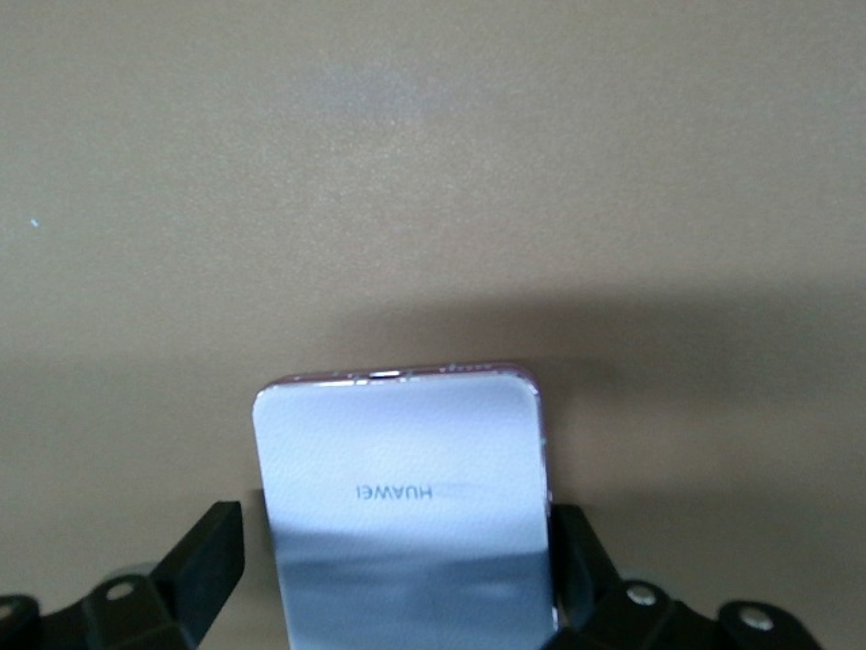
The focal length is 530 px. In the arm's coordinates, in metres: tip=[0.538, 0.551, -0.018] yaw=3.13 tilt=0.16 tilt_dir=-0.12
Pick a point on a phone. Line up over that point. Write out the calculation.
Phone: at (403, 480)
Spot straight below the gripper: (401, 517)
Offset right in the image ≈ 0.008 m
Offset up in the image ≈ 0.026 m
Image right, in the arm's axes = (cos(yaw), sin(yaw)) = (cos(3.13), sin(3.13)) = (-1.000, 0.012)
Image up, in the arm's axes = (-sin(yaw), cos(yaw)) = (-0.012, -1.000)
Move = offset right × image right + offset up × image up = 0.008 × (-1.000, 0.012) + 0.026 × (-0.012, -1.000) = (-0.008, -0.026) m
New position = tip + move = (0.538, 0.551) + (-0.008, -0.026) = (0.530, 0.525) m
Length of the move = √((-0.008)² + (-0.026)²) = 0.027 m
Lined up to begin with (within 0.02 m)? 0.027 ≥ 0.02, so no
